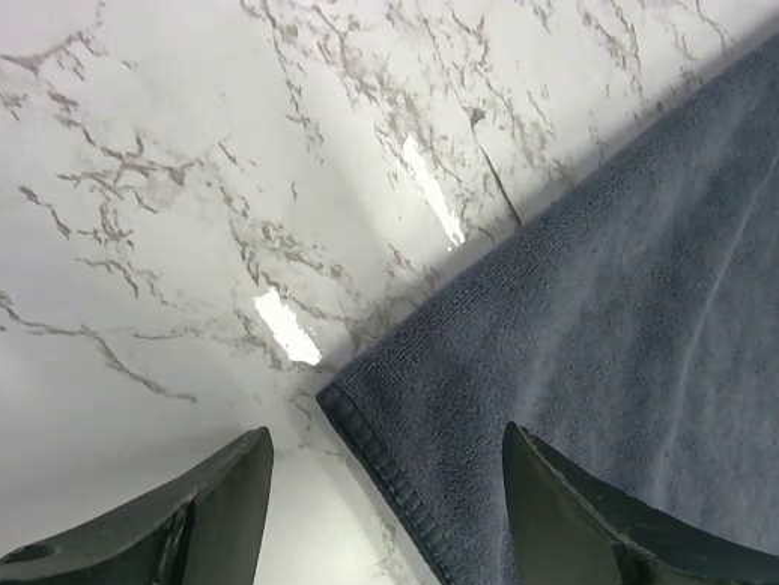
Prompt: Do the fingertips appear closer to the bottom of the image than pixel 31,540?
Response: No.

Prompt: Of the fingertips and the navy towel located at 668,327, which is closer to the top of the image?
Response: The navy towel located at 668,327.

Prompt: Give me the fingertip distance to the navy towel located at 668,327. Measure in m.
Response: Approx. 0.131 m.

